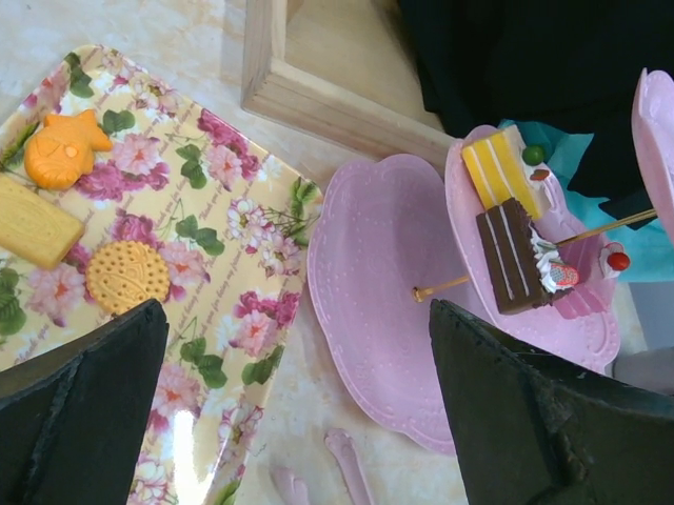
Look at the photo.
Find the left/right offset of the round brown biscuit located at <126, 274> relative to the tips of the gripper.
left: 10.1 cm
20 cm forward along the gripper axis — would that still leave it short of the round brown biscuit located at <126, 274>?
no
